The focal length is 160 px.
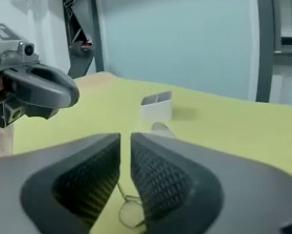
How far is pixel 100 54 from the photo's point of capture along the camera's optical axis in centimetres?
170.8

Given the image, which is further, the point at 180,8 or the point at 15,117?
the point at 180,8

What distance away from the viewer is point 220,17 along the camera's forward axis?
0.80m

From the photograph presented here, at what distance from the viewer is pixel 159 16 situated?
3.457 feet

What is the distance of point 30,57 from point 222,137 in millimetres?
532

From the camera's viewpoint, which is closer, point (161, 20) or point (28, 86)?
point (28, 86)

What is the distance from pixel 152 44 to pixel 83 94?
74.7cm

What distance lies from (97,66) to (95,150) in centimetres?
184.1

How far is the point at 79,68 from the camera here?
58.01 inches

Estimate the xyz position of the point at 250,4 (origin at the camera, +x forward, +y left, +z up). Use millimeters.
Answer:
(659, -619, 550)

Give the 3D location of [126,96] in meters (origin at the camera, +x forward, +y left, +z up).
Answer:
(0.812, 0.101, 0.104)

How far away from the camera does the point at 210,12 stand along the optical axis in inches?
32.11

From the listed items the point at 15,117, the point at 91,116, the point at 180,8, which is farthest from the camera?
the point at 180,8

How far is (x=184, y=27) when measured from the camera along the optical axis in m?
0.98

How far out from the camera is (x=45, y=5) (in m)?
1.72

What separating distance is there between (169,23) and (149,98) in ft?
2.43

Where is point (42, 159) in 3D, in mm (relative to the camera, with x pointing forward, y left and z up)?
(73, 50, -25)

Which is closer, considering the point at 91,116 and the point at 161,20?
the point at 91,116

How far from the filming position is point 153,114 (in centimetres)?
58.5

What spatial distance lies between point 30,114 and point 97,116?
1.335 ft

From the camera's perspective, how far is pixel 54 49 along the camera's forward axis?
2.02 metres

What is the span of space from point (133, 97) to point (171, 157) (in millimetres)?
716

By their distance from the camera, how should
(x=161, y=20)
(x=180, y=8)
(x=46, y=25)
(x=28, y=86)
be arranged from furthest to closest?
(x=46, y=25) > (x=161, y=20) > (x=180, y=8) > (x=28, y=86)
